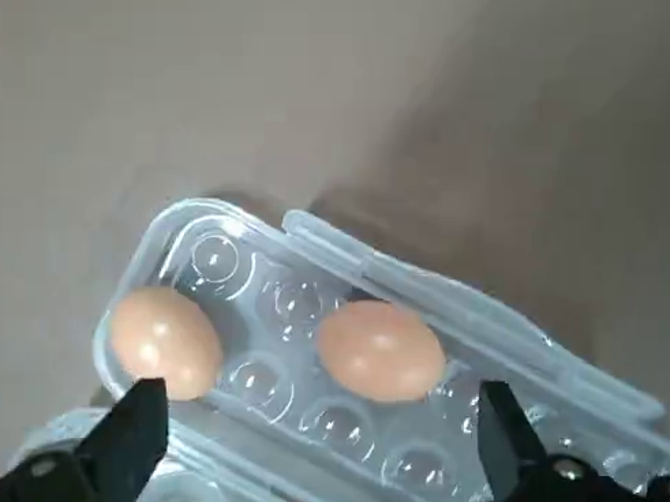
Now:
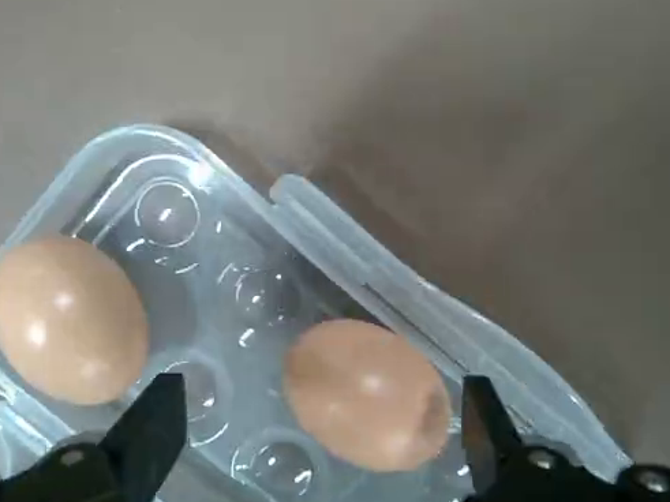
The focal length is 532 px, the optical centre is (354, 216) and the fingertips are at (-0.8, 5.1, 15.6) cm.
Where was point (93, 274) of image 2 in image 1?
[176, 309]
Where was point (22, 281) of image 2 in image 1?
[131, 321]
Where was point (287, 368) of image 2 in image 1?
[321, 349]
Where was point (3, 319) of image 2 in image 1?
[123, 350]
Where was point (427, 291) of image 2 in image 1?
[407, 270]
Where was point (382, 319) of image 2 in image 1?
[381, 297]
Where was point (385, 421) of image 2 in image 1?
[396, 364]
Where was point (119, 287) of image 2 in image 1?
[195, 314]
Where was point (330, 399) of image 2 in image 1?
[354, 359]
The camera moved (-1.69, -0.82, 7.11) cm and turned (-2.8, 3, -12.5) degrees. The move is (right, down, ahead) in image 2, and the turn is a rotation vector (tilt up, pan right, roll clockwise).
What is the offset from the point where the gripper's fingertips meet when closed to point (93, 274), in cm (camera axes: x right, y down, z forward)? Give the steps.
Match in image 1: (176, 309)
Lens distortion: small
Corrected for the turn = (176, 309) rotated by (2.8, -3, 12.5) degrees = (132, 240)
Shift in x = 132 - 93 = 39 px
Pixels from centre = 132 - 354 = -222 px
Depth = (focal length * move right - pixels from centre * move ahead) / shift = (532 * (-1.69) - (-222) * 7.11) / 39 = (-899.08 - (-1578.42)) / 39 = 679.34 / 39 = 17.4 cm
Right of the camera = (x - centre x) * depth / focal length = (93 - 354) * 17.4 / 532 = -8.5 cm
Down from the camera = (y - centre y) * depth / focal length = (274 - 216) * 17.4 / 532 = 1.9 cm
Offset = (right, down, depth) - fingertips = (-8.5, 1.9, 17.4) - (-0.8, 5.1, 15.6) = (-7.7, -3.2, 1.8) cm
Would the fingertips close on that exact spot? no
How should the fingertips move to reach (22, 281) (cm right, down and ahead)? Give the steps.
Match in image 1: (131, 321)
Lens distortion: small
Corrected for the turn = (131, 321) rotated by (2.8, -3, 12.5) degrees = (84, 242)
Shift in x = 84 - 22 = 62 px
Pixels from centre = 84 - 354 = -270 px
Depth = (focal length * move right - pixels from centre * move ahead) / shift = (532 * (-1.69) - (-270) * 7.11) / 62 = (-899.08 - (-1919.7)) / 62 = 1020.62 / 62 = 16.5 cm
Right of the camera = (x - centre x) * depth / focal length = (22 - 354) * 16.5 / 532 = -10.3 cm
Down from the camera = (y - centre y) * depth / focal length = (281 - 216) * 16.5 / 532 = 2.0 cm
Offset = (right, down, depth) - fingertips = (-10.3, 2.0, 16.5) - (-0.8, 5.1, 15.6) = (-9.5, -3.1, 0.9) cm
Would the fingertips close on that exact spot? no
